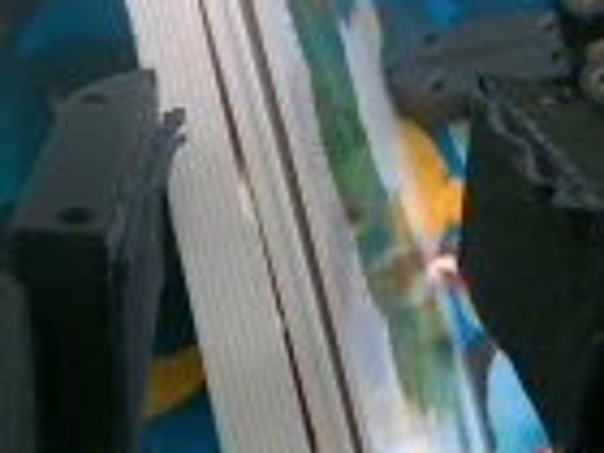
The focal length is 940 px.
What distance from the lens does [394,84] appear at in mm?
221

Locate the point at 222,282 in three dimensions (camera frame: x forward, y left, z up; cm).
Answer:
(10.8, 0.9, -0.6)

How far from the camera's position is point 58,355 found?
8.0 centimetres

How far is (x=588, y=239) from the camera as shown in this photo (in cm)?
8.1

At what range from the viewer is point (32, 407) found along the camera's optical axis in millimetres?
63

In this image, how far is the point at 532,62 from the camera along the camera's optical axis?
218 millimetres

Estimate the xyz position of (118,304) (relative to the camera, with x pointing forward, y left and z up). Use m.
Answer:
(0.079, 0.016, -0.006)

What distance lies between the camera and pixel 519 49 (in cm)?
21.8

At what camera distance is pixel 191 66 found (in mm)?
112

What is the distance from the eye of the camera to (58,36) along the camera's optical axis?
0.187m

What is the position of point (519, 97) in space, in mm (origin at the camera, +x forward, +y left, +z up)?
(106, -24, 15)

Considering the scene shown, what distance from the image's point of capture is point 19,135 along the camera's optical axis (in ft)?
0.593

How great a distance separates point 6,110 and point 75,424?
112 millimetres
